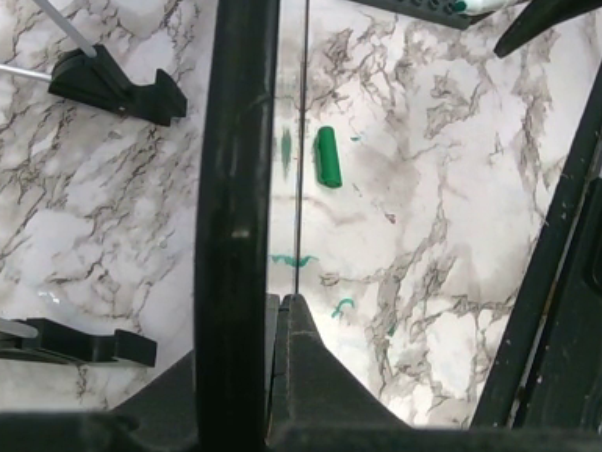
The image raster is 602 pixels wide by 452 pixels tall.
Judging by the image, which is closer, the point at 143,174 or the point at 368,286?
the point at 143,174

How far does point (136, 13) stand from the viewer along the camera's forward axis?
1.270ft

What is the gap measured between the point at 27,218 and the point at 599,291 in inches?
15.80

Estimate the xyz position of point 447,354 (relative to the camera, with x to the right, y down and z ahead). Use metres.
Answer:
(0.093, 0.082, 0.389)

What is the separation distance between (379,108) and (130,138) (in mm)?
184

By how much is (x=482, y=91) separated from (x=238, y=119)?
0.469 metres

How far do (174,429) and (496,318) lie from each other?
1.238 feet

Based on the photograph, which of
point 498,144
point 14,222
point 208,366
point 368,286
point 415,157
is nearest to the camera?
point 208,366

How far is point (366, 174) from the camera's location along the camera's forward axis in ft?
1.367

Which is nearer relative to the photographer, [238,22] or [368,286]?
[238,22]

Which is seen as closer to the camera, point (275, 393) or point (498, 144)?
point (275, 393)

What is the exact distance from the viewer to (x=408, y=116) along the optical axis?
1.492 feet

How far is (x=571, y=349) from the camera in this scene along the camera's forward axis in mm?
435

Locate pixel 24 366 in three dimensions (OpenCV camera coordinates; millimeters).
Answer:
(-130, 66, 284)

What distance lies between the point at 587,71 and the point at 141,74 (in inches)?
16.74

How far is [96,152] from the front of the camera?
34.0 centimetres

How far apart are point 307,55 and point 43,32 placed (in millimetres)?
174

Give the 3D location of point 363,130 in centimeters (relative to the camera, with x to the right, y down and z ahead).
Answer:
(4.4, -6.7, 43.0)

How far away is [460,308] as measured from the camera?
1.337 feet

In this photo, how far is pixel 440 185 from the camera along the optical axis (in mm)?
442

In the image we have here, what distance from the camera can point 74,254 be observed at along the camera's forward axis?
1.031ft

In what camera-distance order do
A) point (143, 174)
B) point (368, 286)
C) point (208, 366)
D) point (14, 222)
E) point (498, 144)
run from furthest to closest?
point (498, 144), point (368, 286), point (143, 174), point (14, 222), point (208, 366)

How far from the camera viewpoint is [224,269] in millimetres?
69
